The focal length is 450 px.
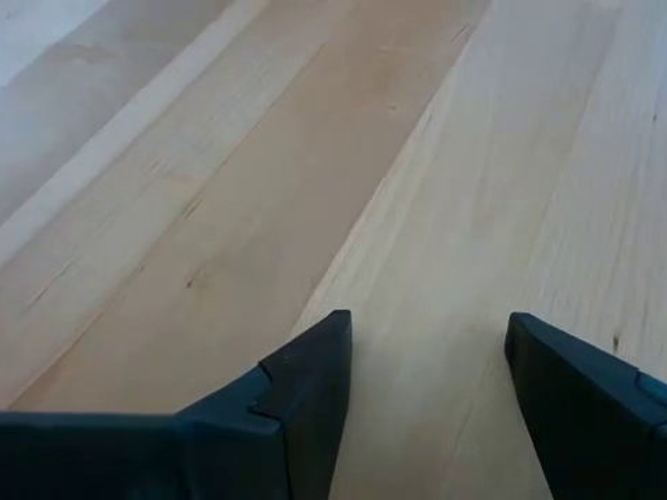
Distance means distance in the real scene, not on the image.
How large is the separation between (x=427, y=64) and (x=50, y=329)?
14.0cm

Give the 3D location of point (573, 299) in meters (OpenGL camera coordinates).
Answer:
(0.061, -0.013, -0.108)

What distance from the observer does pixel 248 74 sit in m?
0.163

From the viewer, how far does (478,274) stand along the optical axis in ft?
0.377

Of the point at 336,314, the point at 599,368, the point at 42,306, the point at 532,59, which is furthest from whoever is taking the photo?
the point at 532,59

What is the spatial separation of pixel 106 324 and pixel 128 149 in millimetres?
60

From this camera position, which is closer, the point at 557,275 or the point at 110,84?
the point at 557,275

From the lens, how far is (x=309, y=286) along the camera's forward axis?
0.119 meters

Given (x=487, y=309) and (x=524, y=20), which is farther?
(x=524, y=20)

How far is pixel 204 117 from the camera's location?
15.4cm

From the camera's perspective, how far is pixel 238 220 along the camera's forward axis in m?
0.132

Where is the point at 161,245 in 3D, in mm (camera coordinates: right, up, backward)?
(-48, 1, -131)

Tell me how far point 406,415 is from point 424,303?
0.028m

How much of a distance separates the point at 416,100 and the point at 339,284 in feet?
0.232

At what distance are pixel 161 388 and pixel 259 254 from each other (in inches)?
1.60

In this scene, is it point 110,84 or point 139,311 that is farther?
point 110,84

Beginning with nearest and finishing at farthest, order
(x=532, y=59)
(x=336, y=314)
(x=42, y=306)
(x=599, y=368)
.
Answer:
(x=599, y=368), (x=336, y=314), (x=42, y=306), (x=532, y=59)

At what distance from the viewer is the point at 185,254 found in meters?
0.129

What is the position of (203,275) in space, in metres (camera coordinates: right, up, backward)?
(-0.034, -0.007, -0.125)

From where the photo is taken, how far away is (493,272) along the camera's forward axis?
0.376 ft

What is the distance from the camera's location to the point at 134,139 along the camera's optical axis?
15.3 cm

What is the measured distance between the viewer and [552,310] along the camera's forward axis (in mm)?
108

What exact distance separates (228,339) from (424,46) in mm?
122
